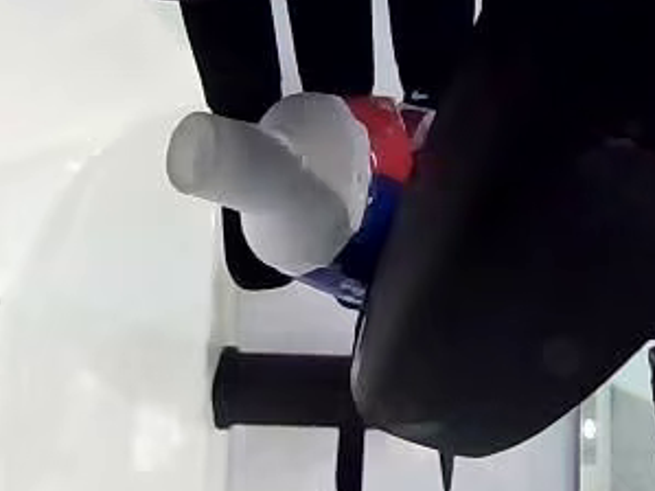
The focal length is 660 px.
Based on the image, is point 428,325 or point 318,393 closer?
point 428,325

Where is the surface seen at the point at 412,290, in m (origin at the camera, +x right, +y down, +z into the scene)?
(0.008, 0.004, 0.064)

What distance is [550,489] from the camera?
59.0 centimetres

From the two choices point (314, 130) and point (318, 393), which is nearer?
point (314, 130)

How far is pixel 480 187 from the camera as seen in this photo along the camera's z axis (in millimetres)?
51

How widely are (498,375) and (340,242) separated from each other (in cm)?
3.1

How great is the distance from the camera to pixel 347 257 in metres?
0.090

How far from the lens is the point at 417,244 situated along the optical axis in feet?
0.203

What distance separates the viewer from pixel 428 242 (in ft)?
0.196

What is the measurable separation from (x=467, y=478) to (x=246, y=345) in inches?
9.16

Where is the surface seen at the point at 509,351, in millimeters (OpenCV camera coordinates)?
(18, 11, 64)

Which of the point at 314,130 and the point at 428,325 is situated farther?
the point at 314,130

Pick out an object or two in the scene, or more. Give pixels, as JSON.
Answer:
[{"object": "white cap", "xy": [248, 165]}]

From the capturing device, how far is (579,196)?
4.7cm

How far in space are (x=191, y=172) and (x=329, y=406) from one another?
1.514 feet

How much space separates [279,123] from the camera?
3.77 inches

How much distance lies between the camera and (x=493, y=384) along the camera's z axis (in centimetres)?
6.8
